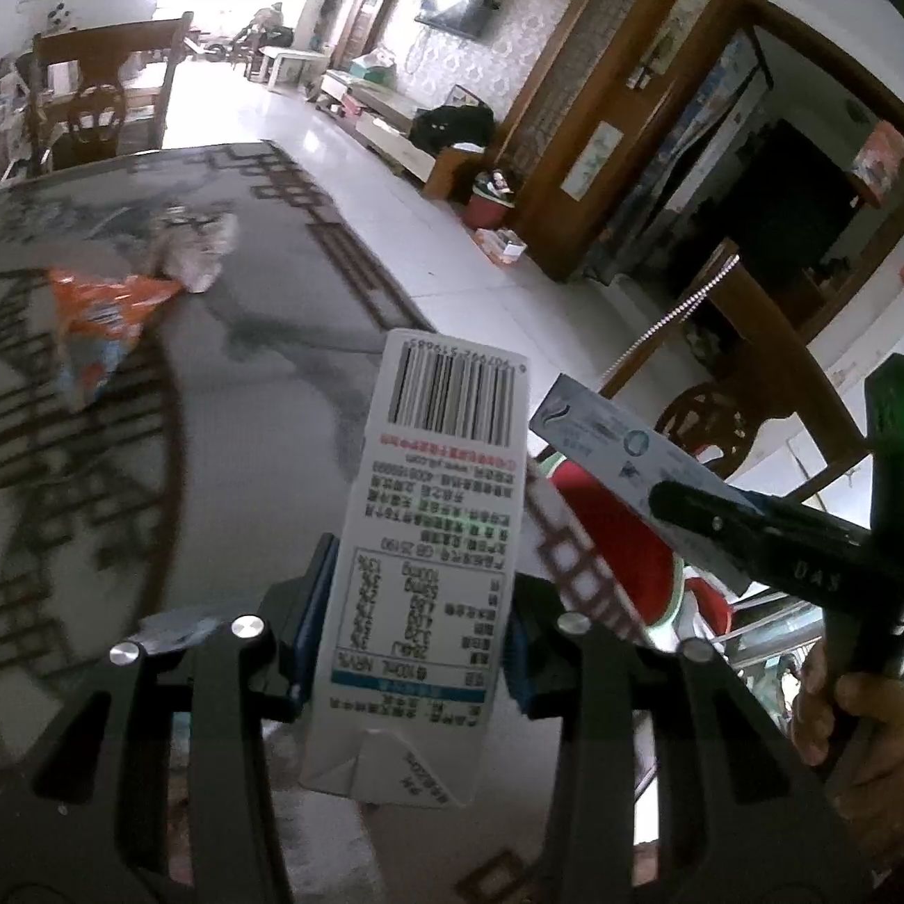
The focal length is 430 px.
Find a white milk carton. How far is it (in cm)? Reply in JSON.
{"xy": [430, 542], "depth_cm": 8.9}
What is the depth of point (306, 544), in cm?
24.2
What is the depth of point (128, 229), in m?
0.331
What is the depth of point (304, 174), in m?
0.495
